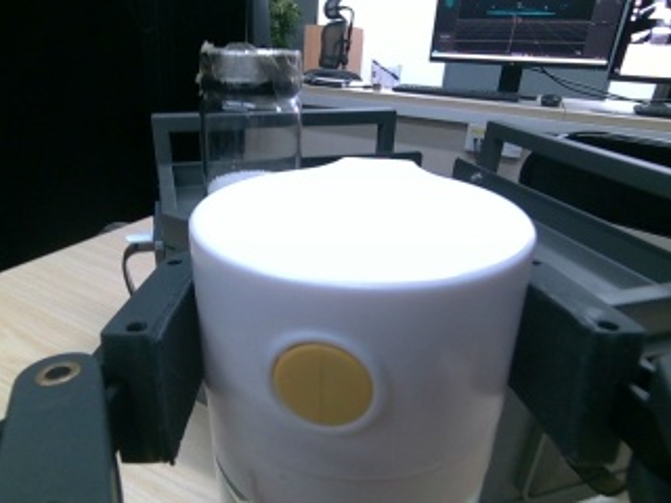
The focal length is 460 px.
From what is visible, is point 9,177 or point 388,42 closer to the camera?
point 9,177

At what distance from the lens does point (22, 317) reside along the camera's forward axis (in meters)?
0.394

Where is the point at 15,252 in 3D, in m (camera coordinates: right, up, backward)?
(-1.001, -0.003, -1.354)

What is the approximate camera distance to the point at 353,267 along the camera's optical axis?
0.063m

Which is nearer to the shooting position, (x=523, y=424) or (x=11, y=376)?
(x=523, y=424)

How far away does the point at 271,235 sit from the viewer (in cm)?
7.1

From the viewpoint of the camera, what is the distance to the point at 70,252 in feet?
1.714

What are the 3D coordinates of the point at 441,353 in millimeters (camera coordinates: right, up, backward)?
(15, -14, -66)

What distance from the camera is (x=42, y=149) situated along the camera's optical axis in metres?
1.363

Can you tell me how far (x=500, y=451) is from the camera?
0.195 m

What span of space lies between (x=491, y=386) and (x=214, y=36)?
5.257 ft

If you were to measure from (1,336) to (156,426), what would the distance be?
39.2cm

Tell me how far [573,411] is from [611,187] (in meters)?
0.939

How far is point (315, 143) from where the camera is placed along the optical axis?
1753 millimetres

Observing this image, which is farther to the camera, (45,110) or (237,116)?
(45,110)

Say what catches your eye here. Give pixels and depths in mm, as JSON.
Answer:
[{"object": "white container", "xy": [361, 338], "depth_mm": 62}]

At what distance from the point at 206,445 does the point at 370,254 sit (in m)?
0.268

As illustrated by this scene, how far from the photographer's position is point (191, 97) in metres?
1.561
